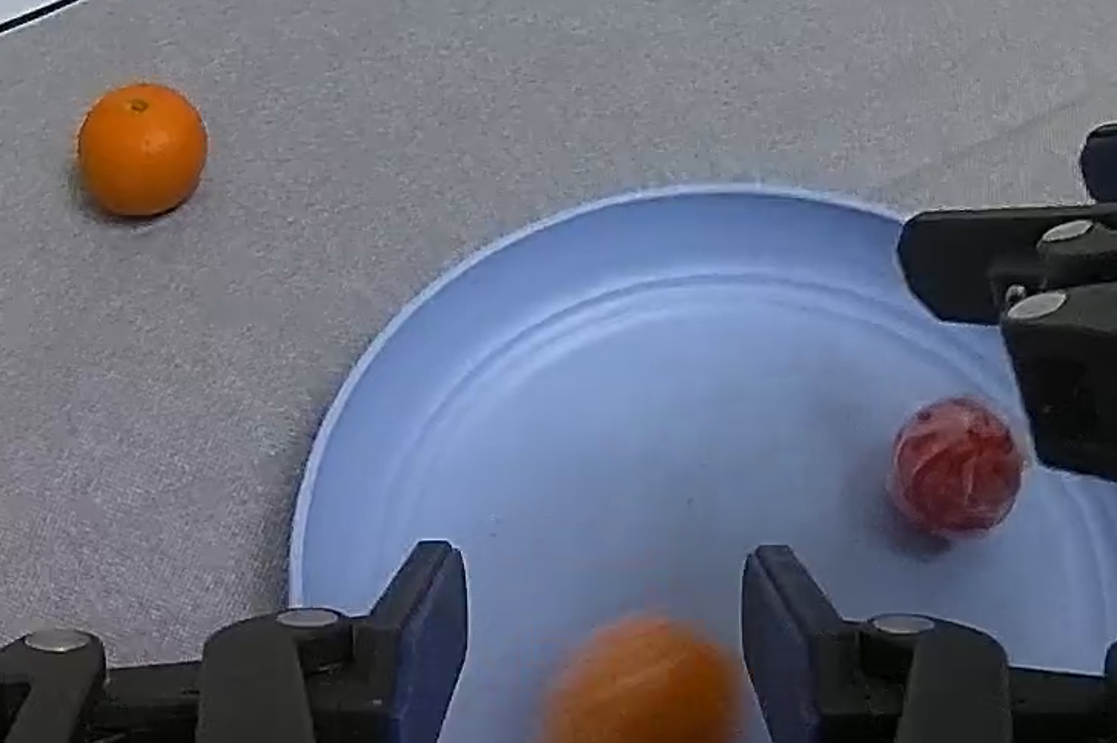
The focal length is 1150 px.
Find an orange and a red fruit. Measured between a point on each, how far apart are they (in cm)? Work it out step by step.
Orange: at (145, 145), depth ≈ 29.8 cm
Red fruit: at (954, 456), depth ≈ 23.9 cm
Difference across the image ≈ 21.8 cm
Depth difference = 29.8 - 23.9 = 5.9 cm
Distance = √(difference across the image² + depth difference²) = √(21.8² + 5.9²) = 22.6 cm
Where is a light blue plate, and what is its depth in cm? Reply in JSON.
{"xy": [647, 386], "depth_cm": 27.6}
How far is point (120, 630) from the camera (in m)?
0.231
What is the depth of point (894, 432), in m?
0.272
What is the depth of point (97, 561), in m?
0.241
